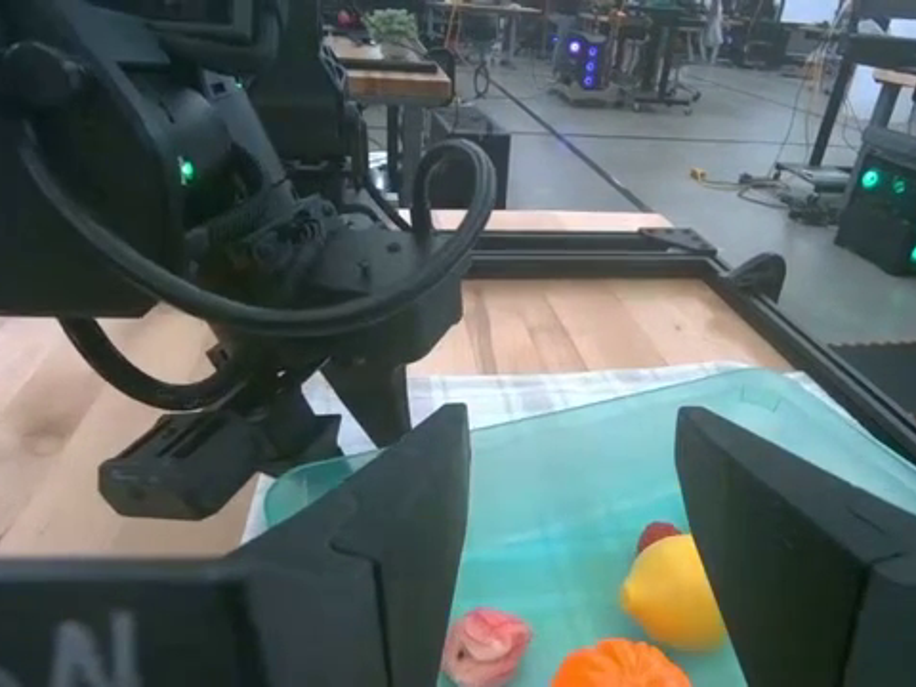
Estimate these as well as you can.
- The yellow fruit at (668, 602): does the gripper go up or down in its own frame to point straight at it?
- You'd move down.
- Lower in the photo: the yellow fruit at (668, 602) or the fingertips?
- In the photo, the yellow fruit at (668, 602) appears lower than the fingertips.
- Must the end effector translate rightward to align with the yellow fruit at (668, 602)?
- yep
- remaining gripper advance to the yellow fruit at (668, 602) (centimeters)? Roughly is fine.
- That'd be 9 centimeters.
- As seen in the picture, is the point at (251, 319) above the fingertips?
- Yep.
